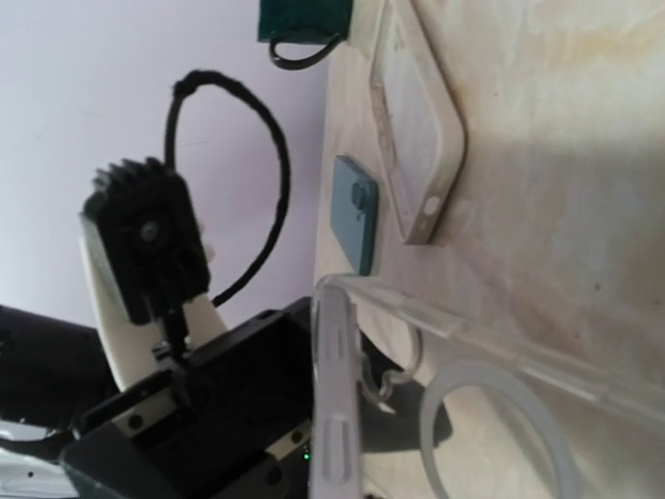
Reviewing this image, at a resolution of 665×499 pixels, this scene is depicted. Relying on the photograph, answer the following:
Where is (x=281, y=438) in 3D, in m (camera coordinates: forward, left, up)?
(0.200, 0.018, -0.074)

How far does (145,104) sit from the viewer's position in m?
0.633

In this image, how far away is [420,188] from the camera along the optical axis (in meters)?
0.264

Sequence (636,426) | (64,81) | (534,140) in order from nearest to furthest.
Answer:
(636,426) < (534,140) < (64,81)

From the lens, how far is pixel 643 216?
0.113 meters

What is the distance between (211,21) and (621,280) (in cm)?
61.3

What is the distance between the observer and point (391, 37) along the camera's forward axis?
31.9 cm

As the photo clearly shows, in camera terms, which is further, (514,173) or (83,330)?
(83,330)

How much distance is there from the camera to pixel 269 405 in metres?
0.201

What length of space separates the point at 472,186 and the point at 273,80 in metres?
0.493

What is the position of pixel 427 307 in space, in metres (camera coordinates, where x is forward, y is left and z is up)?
(0.252, -0.048, -0.028)

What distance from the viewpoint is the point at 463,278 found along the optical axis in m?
0.217

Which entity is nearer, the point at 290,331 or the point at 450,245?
the point at 290,331

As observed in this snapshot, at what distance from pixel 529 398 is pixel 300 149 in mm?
562

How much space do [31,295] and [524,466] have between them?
0.709 metres

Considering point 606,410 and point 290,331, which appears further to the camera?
point 290,331

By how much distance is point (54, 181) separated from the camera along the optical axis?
0.644 metres

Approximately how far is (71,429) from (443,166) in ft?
0.696

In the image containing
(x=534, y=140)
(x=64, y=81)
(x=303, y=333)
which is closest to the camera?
(x=534, y=140)

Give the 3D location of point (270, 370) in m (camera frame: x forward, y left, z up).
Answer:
(0.207, 0.023, -0.048)

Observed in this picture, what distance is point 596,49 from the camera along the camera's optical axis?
129 millimetres

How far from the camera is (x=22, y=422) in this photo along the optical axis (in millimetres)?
224

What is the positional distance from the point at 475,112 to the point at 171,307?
5.53 inches
